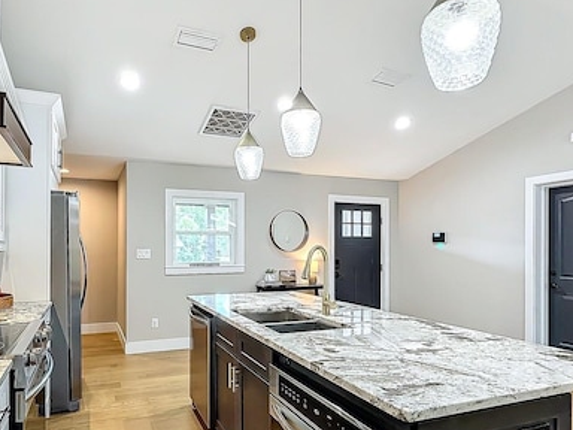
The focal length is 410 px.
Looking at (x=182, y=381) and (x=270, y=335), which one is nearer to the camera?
(x=270, y=335)

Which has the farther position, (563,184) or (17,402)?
(563,184)

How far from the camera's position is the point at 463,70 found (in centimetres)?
159

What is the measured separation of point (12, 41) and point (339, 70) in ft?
9.06

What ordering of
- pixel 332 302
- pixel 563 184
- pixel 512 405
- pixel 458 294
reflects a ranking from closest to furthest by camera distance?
1. pixel 512 405
2. pixel 332 302
3. pixel 563 184
4. pixel 458 294

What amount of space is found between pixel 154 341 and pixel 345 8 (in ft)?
13.2

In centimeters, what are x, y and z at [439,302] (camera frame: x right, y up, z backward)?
(212, -127, -618)

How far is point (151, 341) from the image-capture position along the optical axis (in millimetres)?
4837

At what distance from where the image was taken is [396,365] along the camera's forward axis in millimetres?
1467

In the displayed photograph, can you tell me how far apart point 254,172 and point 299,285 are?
3.08 m

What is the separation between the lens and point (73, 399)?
300 cm

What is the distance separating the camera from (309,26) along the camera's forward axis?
350 cm

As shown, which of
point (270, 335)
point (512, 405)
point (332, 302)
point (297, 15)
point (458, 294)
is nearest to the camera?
point (512, 405)

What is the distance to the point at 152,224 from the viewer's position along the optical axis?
5030 millimetres

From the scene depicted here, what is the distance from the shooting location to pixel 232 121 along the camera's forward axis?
4.57m

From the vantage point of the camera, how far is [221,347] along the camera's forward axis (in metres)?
2.44

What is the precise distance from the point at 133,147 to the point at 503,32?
3.74 m

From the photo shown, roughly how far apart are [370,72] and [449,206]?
271 centimetres

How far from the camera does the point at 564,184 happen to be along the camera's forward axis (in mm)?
4889

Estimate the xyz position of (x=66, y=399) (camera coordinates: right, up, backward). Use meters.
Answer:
(-1.73, -1.45, -2.93)

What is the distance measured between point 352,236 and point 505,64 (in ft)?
9.80

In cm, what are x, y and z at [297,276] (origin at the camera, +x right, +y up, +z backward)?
(12, -89, -585)

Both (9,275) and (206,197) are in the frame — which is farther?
(206,197)
